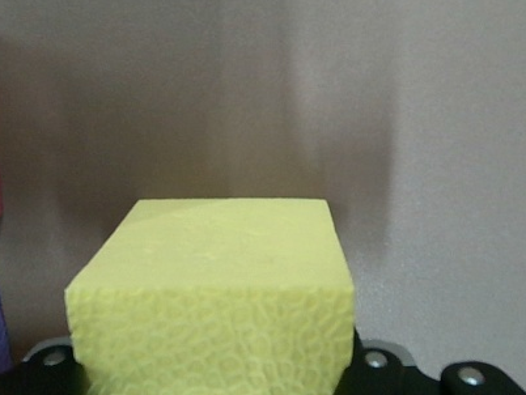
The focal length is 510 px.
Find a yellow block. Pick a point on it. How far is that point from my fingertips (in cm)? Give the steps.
Where the fingertips would meet: at (228, 330), depth: about 16.4 cm
Yellow block: at (211, 310), depth: about 10.4 cm
Forward = object depth - fingertip depth = 10.4 - 16.4 = -6.0 cm
Right of the fingertips: about 0.0 cm
Down from the fingertips: about -2.7 cm
Total distance = sqrt(forward^2 + right^2 + down^2) = sqrt((-6.0)^2 + 0.0^2 + (-2.7)^2) = 6.6 cm
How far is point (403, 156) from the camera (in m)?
0.159
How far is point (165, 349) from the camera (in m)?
0.106
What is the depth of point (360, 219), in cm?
16.3
